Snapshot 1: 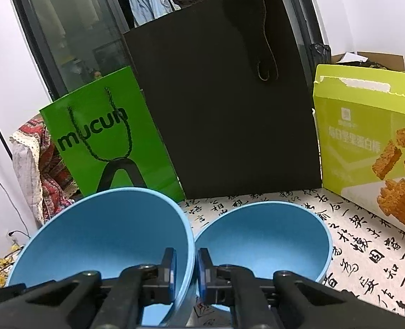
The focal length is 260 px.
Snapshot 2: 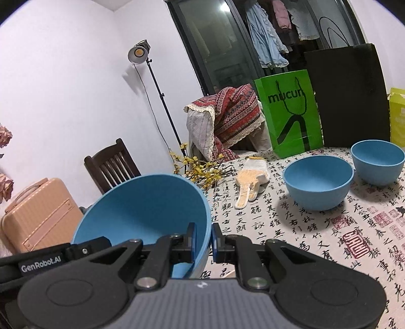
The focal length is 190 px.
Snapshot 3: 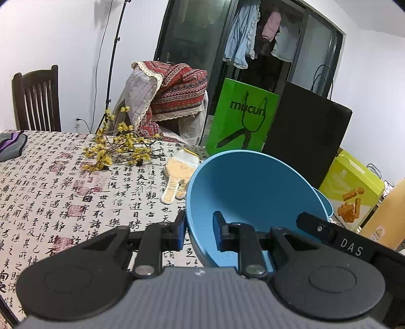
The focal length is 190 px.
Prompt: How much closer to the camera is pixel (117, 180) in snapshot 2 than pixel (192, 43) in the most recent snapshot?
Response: 58.7 centimeters

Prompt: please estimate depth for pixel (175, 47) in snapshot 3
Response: 167.3 centimeters

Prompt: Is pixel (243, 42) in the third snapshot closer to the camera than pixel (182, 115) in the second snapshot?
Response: No

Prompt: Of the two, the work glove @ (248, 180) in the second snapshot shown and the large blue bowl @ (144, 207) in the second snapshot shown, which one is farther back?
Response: The work glove

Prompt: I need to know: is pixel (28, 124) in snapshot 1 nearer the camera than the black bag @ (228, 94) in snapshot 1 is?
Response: No

